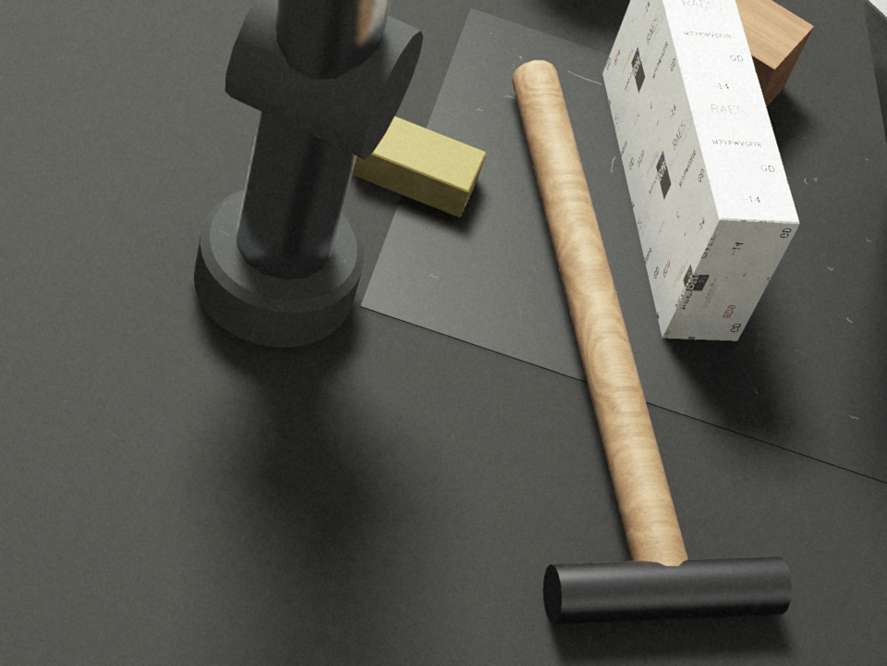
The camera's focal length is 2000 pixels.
The image puts the spot at <371, 266> at a depth of 1.00 meters.
The depth of the hammer at <622, 417> is 0.95 meters.
Relative to the camera, the box at <423, 166> sits at a depth of 1.02 meters.
The estimated depth of the spot at <625, 407> from the camera is 0.95 meters.
Looking through the camera, the spot at <260, 325> is about 0.94 meters away.
The box at <423, 166> and the hammer at <622, 417> are 0.17 meters apart.
From the viewpoint of this photo, the spot at <653, 197> is 1.03 meters away.
Relative to the camera, the spot at <200, 102> sits at a depth of 1.05 meters.
